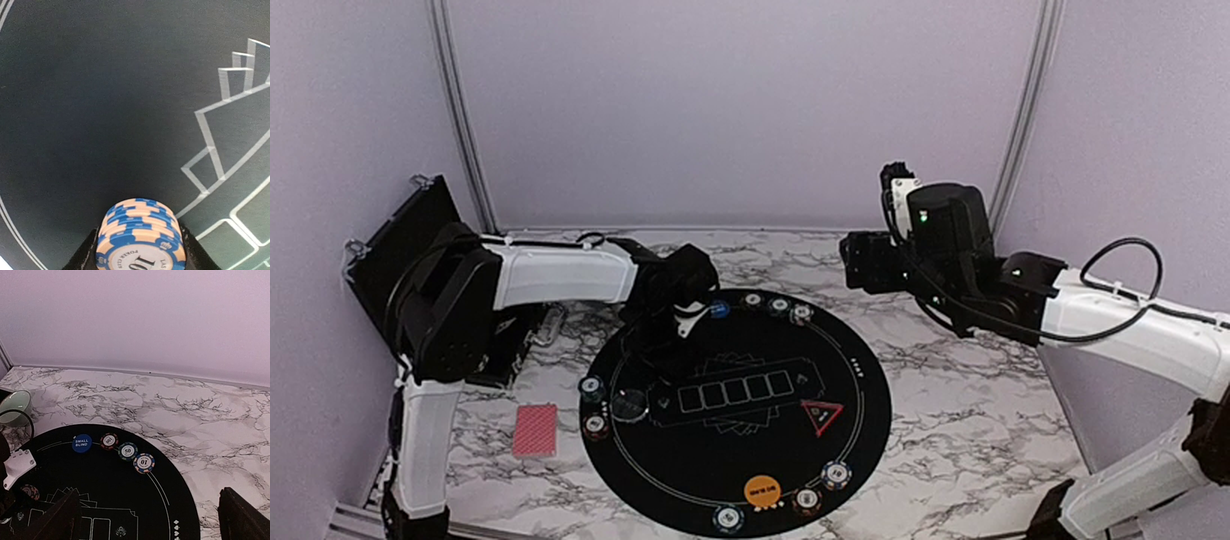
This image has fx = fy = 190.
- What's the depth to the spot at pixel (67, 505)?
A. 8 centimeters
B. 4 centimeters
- A
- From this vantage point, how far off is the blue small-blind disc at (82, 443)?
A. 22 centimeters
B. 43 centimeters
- B
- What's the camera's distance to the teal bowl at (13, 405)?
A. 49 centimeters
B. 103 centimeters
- A
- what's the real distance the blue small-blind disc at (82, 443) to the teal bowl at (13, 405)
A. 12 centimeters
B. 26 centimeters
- B
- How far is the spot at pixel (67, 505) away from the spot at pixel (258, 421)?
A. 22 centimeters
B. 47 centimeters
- B
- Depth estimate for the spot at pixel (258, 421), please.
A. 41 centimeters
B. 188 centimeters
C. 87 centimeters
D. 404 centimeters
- A
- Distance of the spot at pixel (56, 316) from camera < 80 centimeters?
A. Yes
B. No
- A
